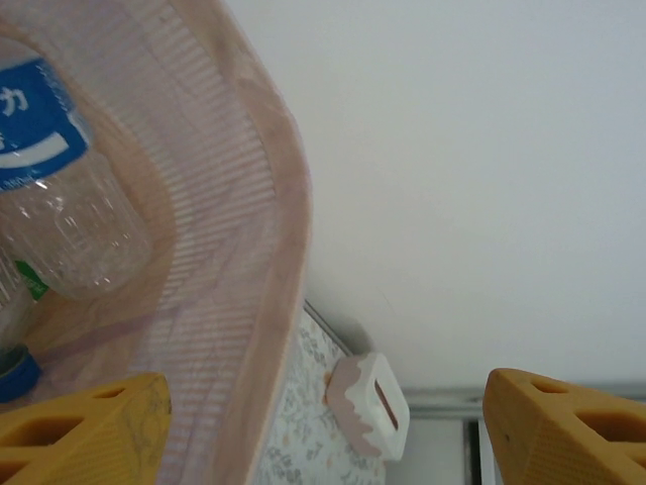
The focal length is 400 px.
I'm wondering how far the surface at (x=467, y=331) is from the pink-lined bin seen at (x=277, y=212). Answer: Estimated: 668 mm.
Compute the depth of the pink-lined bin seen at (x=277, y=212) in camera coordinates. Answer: Close to 230 mm.
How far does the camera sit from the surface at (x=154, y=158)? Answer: Around 247 mm.
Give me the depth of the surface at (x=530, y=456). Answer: It's roughly 74 mm from the lens.
